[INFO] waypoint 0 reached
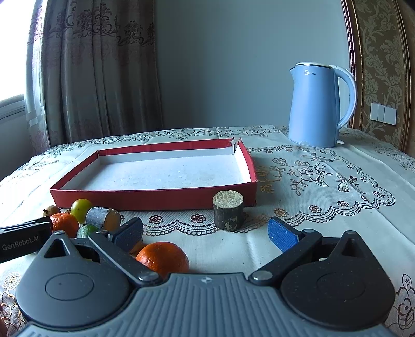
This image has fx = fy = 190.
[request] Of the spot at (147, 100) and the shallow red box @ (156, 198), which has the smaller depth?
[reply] The shallow red box @ (156, 198).
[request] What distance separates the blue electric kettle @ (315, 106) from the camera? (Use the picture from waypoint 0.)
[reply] 43.0 centimeters.
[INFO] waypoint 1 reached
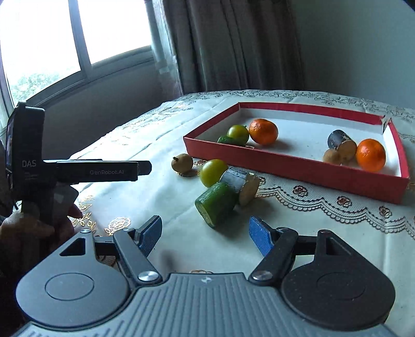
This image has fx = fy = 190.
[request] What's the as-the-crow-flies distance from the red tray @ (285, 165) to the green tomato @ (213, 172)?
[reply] 8.3 centimeters.
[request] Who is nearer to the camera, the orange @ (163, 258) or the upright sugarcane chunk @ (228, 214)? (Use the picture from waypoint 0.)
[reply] The orange.
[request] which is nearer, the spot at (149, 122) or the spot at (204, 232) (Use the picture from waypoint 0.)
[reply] The spot at (204, 232).
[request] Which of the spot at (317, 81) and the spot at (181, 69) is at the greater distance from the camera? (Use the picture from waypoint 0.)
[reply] The spot at (181, 69).
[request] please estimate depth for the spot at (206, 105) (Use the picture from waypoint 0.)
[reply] 121.7 centimeters.
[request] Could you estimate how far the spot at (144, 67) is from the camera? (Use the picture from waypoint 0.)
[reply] 115.8 centimeters.
